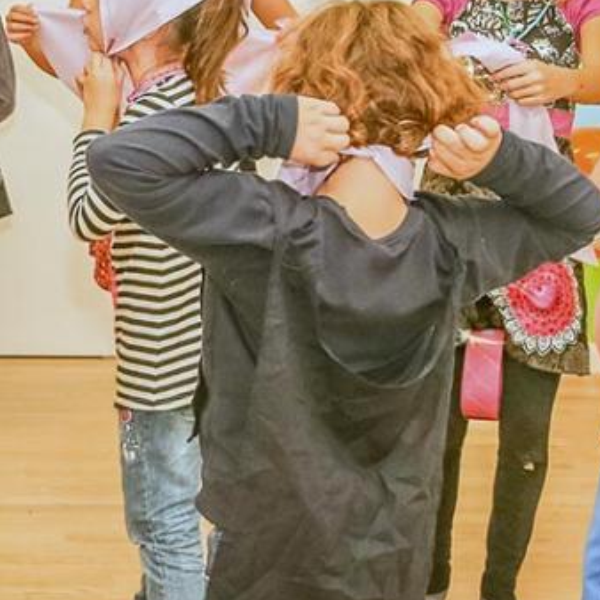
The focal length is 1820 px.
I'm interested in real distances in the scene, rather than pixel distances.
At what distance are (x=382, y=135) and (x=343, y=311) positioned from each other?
0.21 metres

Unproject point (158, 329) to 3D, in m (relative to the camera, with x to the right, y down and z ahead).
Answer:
(-0.22, 0.05, 2.84)

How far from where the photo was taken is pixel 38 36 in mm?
3032

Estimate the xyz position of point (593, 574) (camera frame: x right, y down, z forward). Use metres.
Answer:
(0.44, 0.41, 2.76)

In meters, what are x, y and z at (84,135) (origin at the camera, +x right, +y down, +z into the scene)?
(-0.32, -0.24, 2.67)

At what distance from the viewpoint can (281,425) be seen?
6.65ft

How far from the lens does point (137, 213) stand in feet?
6.50

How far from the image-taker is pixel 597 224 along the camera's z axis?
2.11 metres

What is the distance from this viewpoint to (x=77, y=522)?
4116 millimetres

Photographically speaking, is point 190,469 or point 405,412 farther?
point 190,469

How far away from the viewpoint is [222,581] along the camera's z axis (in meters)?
2.08

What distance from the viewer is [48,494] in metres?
4.31

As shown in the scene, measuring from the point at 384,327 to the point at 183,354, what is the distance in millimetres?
864

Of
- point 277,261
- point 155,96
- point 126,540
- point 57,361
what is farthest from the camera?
point 57,361

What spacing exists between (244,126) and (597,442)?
3.20 m

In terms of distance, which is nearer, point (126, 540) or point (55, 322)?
point (126, 540)

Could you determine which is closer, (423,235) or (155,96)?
(423,235)

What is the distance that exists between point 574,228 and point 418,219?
0.18 metres

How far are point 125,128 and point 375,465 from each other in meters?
0.48

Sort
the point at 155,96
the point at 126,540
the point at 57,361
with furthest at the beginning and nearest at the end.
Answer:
the point at 57,361
the point at 126,540
the point at 155,96

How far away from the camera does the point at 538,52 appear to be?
11.0ft

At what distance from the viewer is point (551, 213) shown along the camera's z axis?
6.84ft

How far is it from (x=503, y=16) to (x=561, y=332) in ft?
1.97
